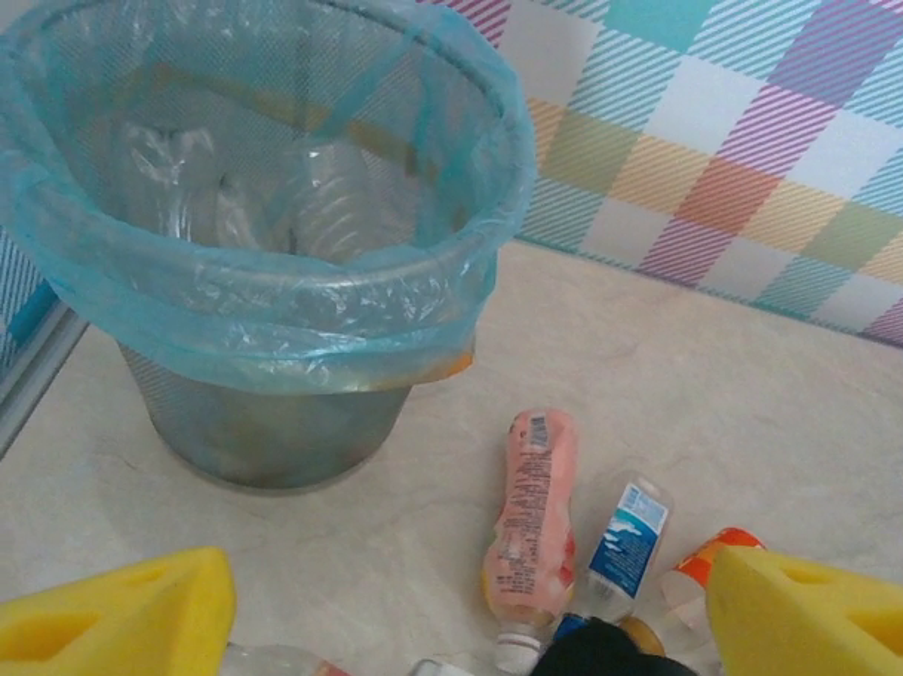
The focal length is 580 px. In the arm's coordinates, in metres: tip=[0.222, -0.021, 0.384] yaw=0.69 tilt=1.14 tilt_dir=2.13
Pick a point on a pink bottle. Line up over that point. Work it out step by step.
Pink bottle: at (537, 510)
Spot straight below the gripper: below the picture
Offset right in the picture ~ 0.143 m
Offset up in the picture ~ 0.154 m
Picture right, in the arm's axes = (cos(yaw), sin(yaw)) = (cos(0.69), sin(0.69)) = (0.771, 0.637)
Picture up, in the arm's axes = (-sin(yaw), cos(yaw)) = (-0.637, 0.771)
Move = offset right * picture right + offset up * picture up = 0.143 * (0.771, 0.637) + 0.154 * (-0.637, 0.771) = (0.012, 0.210) m
Goal = tip + move = (0.222, -0.021) + (0.012, 0.210) = (0.234, 0.189) m
Distance to move = sqrt(0.012**2 + 0.210**2) = 0.210 m
Lined up to begin with (within 0.02 m)? 0.210 >= 0.02, so no
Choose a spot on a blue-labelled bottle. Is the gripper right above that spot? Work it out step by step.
Blue-labelled bottle: at (627, 541)
Spot straight below the gripper: below the picture
Offset right in the picture ~ 0.221 m
Offset up in the picture ~ 0.139 m
Picture right, in the arm's axes = (cos(yaw), sin(yaw)) = (cos(0.69), sin(0.69)) = (0.771, 0.637)
Picture up, in the arm's axes = (-sin(yaw), cos(yaw)) = (-0.637, 0.771)
Move = offset right * picture right + offset up * picture up = 0.221 * (0.771, 0.637) + 0.139 * (-0.637, 0.771) = (0.082, 0.248) m
Goal = tip + move = (0.222, -0.021) + (0.082, 0.248) = (0.304, 0.227) m
Distance to move = sqrt(0.082**2 + 0.248**2) = 0.261 m
Lined up (within 0.02 m)? 0.261 >= 0.02, so no
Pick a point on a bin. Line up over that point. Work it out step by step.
Bin: at (297, 306)
Spot straight below the gripper: below the picture
Offset right in the picture ~ -0.046 m
Offset up in the picture ~ 0.136 m
Picture right, in the arm's axes = (cos(yaw), sin(yaw)) = (cos(0.69), sin(0.69)) = (0.771, 0.637)
Picture up, in the arm's axes = (-sin(yaw), cos(yaw)) = (-0.637, 0.771)
Move = offset right * picture right + offset up * picture up = -0.046 * (0.771, 0.637) + 0.136 * (-0.637, 0.771) = (-0.122, 0.076) m
Goal = tip + move = (0.222, -0.021) + (-0.122, 0.076) = (0.100, 0.055) m
Distance to move = sqrt((-0.122)**2 + 0.076**2) = 0.144 m
Lined up to begin with (within 0.02 m)? 0.144 >= 0.02, so no
